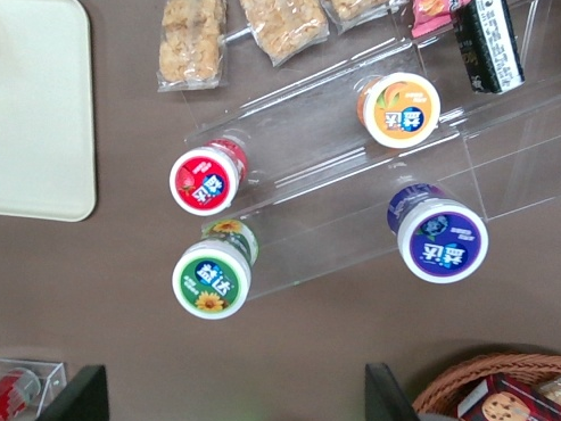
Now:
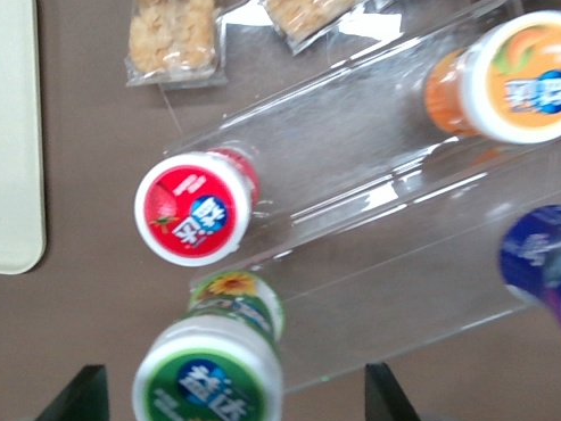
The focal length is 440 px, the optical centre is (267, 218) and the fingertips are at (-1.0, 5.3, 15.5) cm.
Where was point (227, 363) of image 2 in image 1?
[221, 263]
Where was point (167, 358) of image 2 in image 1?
[190, 260]
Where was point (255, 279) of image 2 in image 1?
[241, 224]
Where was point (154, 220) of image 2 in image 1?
[181, 187]
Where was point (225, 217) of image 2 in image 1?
[223, 187]
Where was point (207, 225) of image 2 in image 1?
[212, 191]
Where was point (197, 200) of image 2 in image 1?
[206, 177]
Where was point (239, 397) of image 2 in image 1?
[227, 280]
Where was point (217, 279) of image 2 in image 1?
[218, 223]
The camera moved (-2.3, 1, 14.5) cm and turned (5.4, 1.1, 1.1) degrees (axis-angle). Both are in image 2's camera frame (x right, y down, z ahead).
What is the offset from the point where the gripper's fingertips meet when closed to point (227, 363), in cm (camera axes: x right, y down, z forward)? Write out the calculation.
Same point in image 1: (221, 263)
Lens distortion: small
Corrected for the turn = (221, 263) rotated by (-5.4, -1.1, -1.1) degrees = (213, 307)
Disparity in y = 307 − 363 = -56 px
Pixels from centre = 307 − 218 = 89 px
Depth = (focal length × move down − pixels from centre × move ahead) / disparity = (440 × 1 − 89 × 14.5) / (-56) = (440 − 1290.5) / (-56) = -850.5 / (-56) = 15.2 cm
Right of the camera = (x − centre x) × depth / focal length = (227 − 267) × 15.2 / 440 = -1.4 cm
Down from the camera = (y − centre y) × depth / focal length = (363 − 218) × 15.2 / 440 = 5.0 cm
Offset = (right, down, depth) − fingertips = (-1.4, 5.0, 15.2) − (-1.0, 5.3, 15.5) = (-0.4, -0.3, -0.3) cm
If I closed now, would that point be between the fingertips? yes
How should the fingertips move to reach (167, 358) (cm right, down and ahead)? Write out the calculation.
Same point in image 1: (190, 260)
Lens distortion: small
Corrected for the turn = (190, 260) rotated by (-5.4, -1.1, -1.1) degrees = (181, 304)
Disparity in y = 304 − 358 = -54 px
Pixels from centre = 304 − 218 = 86 px
Depth = (focal length × move down − pixels from centre × move ahead) / disparity = (440 × 1 − 86 × 14.5) / (-54) = (440 − 1247) / (-54) = -807 / (-54) = 14.9 cm
Right of the camera = (x − centre x) × depth / focal length = (167 − 267) × 14.9 / 440 = -3.4 cm
Down from the camera = (y − centre y) × depth / focal length = (358 − 218) × 14.9 / 440 = 4.7 cm
Offset = (right, down, depth) − fingertips = (-3.4, 4.7, 14.9) − (-1.0, 5.3, 15.5) = (-2.4, -0.6, -0.6) cm
If I closed now, would that point be between the fingertips? maybe
